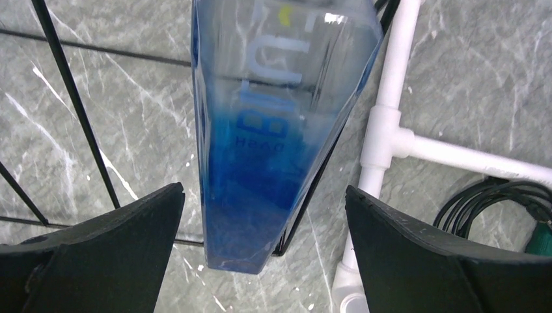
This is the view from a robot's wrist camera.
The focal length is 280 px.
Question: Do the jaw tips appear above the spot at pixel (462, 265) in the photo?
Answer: yes

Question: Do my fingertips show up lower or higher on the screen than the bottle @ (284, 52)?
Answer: lower

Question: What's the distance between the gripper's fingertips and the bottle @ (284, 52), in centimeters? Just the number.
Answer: 7.8

